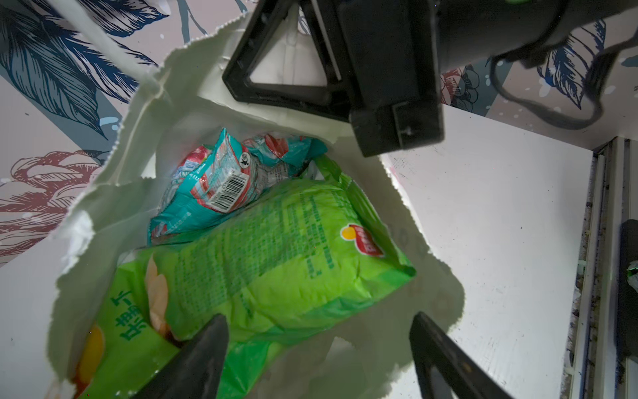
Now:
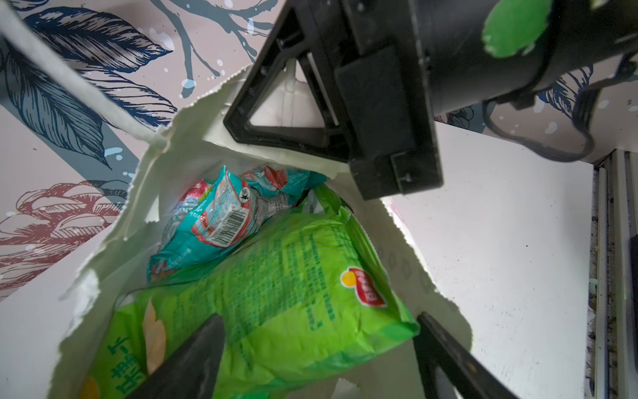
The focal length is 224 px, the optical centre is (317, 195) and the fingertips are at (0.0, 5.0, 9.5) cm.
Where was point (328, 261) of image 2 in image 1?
[328, 218]
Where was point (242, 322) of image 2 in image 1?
[242, 273]
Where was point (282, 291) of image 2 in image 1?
[283, 245]
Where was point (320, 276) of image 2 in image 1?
[320, 231]
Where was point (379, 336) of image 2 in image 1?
[377, 282]
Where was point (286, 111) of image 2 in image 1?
[288, 67]
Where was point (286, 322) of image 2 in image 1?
[286, 272]
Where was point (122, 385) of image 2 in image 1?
[126, 332]
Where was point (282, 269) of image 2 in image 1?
[283, 226]
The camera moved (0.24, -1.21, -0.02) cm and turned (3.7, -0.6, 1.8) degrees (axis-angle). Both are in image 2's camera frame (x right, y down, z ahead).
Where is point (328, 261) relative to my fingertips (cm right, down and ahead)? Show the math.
Match in image 1: (328, 218)
Lens distortion: small, but non-square pixels can throw off triangulation
Depth by eye: about 10.8 cm
Right of the camera: about 0.5 cm
Down from the camera: about 3.0 cm
Offset = (right, down, depth) - fingertips = (0.5, 3.0, 10.8) - (0.0, 5.0, 9.5) = (0.5, -2.0, 1.3) cm
Would the fingertips close on that exact spot? no
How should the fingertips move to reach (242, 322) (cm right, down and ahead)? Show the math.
Match in image 1: (242, 273)
Lens distortion: small, but non-square pixels can throw off triangulation
Depth by eye: about 10.4 cm
Right of the camera: about -3.5 cm
Down from the camera: about 5.5 cm
Offset = (right, down, depth) - fingertips = (-3.5, 5.5, 10.4) - (0.0, 5.0, 9.5) = (-3.5, 0.5, 0.9) cm
Would the fingertips close on that exact spot? maybe
